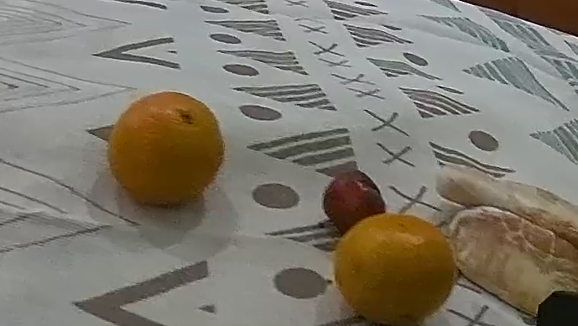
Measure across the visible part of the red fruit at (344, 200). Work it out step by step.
True span: about 2.1 cm
Edge pixels: (324, 212), (374, 184)
Span in pixels = sqrt((374 - 324)^2 + (212 - 184)^2) = 57 px
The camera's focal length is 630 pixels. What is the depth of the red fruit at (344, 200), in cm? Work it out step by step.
Depth = focal length * true span / span in pixels = 630 * 2.1 / 57 = 23.2 cm
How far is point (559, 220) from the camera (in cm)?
22.6
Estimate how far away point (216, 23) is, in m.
0.368
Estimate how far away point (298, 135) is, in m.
0.268
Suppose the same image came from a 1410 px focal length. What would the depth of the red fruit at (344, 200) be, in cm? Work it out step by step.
Depth = focal length * true span / span in pixels = 1410 * 2.1 / 57 = 51.9 cm
